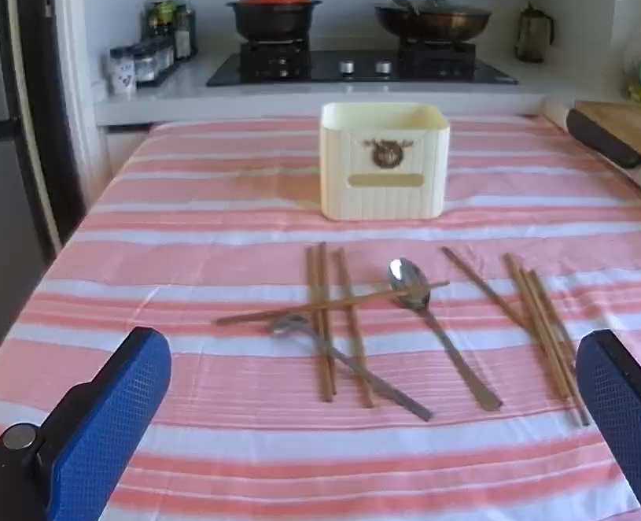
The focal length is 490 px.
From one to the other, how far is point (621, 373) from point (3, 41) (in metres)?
1.143

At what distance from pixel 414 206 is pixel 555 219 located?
0.665 ft

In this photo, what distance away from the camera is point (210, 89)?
101.8cm

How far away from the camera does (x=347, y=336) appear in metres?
0.448

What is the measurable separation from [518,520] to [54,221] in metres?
1.105

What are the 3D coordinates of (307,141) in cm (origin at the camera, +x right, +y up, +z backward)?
(-2.6, 21.6, -87.0)

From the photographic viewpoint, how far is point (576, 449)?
0.314 meters

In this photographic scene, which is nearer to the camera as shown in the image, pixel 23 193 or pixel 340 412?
pixel 340 412

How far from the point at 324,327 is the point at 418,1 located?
0.988m

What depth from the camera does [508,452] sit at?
0.323 metres

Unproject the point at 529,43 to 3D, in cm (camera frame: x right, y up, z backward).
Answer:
(66.2, 68.1, -133.3)

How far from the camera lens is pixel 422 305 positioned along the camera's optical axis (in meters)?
0.480

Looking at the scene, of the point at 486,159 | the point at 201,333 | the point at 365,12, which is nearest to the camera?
the point at 201,333

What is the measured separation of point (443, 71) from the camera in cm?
114.8

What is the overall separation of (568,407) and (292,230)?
1.263ft

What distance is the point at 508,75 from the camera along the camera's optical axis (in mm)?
1153

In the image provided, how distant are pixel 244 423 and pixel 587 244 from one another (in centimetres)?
47.0

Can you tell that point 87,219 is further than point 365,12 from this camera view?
No

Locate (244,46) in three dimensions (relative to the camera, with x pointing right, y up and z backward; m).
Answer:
(-0.204, 0.536, -1.145)

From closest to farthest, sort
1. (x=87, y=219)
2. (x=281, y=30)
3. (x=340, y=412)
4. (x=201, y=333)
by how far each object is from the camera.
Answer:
1. (x=340, y=412)
2. (x=201, y=333)
3. (x=87, y=219)
4. (x=281, y=30)

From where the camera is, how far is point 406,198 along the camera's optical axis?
1.992ft

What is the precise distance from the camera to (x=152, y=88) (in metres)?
1.059

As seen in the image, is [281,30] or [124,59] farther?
[281,30]
